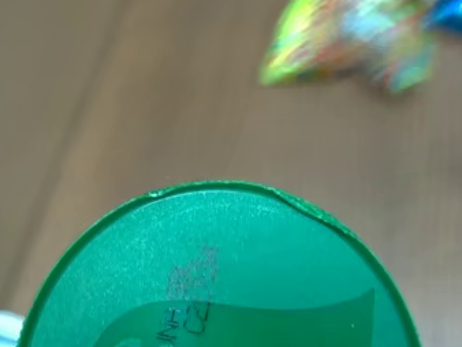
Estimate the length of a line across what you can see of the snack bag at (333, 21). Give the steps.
True span ≈ 15.0 cm
Opposite edges: (281, 18), (421, 26)
Span in the image = √((421 - 281)² + (26 - 18)²) = 140 px
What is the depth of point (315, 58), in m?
0.469
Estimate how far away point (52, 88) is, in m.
0.490
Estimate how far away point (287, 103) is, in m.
0.481
